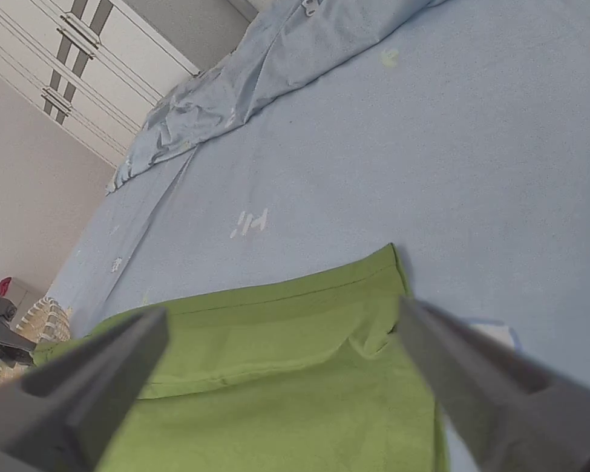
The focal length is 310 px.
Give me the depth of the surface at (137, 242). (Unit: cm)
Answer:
about 54.9 cm
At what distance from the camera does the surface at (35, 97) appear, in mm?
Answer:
about 1670 mm
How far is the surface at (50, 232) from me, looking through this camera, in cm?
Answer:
about 272.7 cm
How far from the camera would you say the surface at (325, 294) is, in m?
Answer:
about 0.209 m
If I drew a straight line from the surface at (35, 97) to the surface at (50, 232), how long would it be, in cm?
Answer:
about 156.7 cm
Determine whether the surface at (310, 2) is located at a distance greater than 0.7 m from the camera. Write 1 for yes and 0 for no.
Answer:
0
